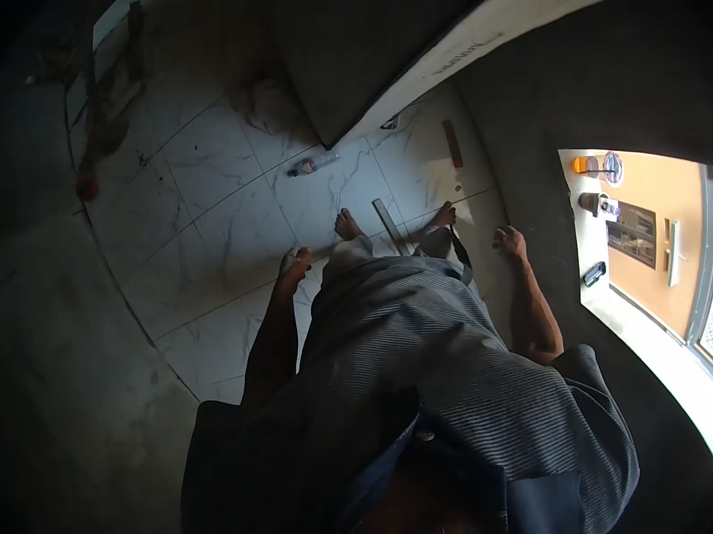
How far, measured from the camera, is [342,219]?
1.287m

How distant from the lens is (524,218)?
1.013 meters

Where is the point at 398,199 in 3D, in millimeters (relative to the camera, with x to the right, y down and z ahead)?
(195, -318, 1259)

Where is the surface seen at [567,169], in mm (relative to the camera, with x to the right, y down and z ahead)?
(603, -292, 581)

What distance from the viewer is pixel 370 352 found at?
0.247m

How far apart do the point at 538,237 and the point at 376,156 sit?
2.608 feet

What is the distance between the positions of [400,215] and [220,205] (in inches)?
37.55

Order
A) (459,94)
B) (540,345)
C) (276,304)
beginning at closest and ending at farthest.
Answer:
(540,345), (276,304), (459,94)

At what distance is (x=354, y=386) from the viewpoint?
208mm

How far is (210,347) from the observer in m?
1.634

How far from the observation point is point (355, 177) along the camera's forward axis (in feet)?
4.044

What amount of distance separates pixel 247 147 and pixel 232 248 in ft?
1.822

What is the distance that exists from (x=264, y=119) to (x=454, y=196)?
0.997 m

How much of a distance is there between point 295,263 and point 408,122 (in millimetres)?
933

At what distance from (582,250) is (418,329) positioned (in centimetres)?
78.8

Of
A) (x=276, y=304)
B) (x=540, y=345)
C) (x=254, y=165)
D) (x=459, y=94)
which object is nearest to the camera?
(x=540, y=345)

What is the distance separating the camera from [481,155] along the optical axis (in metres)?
1.102

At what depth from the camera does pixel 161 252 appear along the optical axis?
149.5 centimetres

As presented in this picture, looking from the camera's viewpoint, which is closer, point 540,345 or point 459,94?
point 540,345

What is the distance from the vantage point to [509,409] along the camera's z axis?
148 millimetres

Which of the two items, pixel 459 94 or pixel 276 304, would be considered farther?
pixel 459 94

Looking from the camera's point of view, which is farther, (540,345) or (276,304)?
(276,304)

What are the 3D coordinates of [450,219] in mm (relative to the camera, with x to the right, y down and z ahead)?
(462, -241, 1292)
